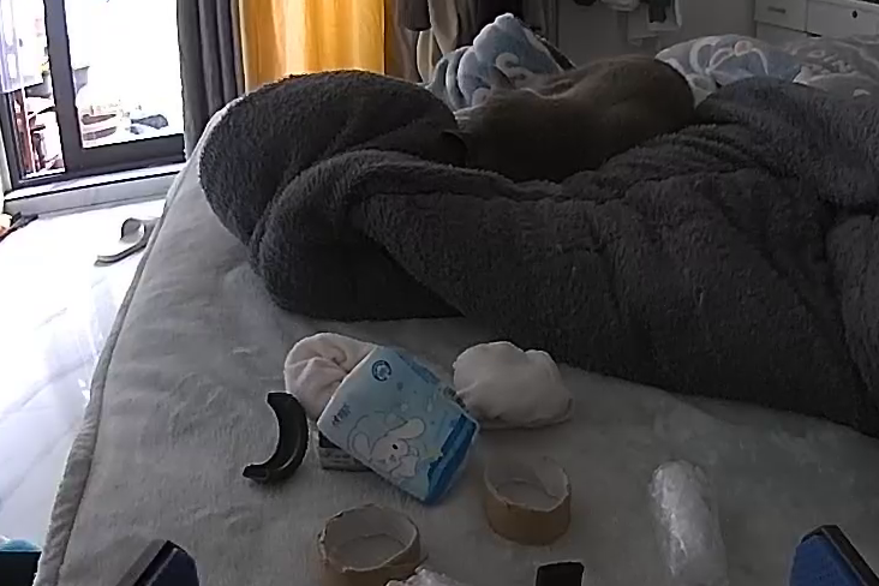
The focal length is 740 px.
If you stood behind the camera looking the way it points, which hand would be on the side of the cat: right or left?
Right.
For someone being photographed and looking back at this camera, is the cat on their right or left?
Left.
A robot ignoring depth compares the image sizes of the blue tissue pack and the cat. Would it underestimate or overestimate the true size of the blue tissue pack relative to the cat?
Overestimate.
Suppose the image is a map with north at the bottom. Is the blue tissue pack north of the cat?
Yes.
